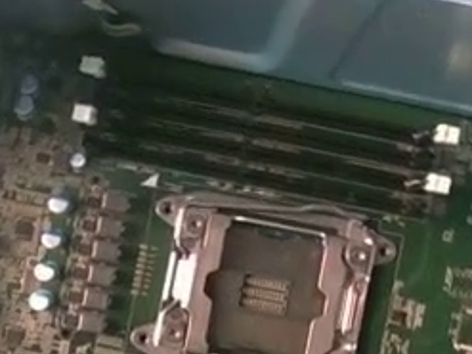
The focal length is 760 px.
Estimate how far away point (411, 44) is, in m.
0.262
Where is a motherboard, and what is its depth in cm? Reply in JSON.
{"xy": [218, 307], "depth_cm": 32.0}
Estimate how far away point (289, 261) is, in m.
0.321
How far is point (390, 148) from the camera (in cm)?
32.0
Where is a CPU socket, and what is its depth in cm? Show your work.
Position in the image: (264, 295)
Opposite edges: (167, 274), (363, 307)
Size in the image = √((363 − 167)² + (307 − 274)²) = 199 px
Real size ≈ 8.4 cm
Distance = focal length × real size / size in the image = 760 × 8.4 / 199 = 32.1 cm
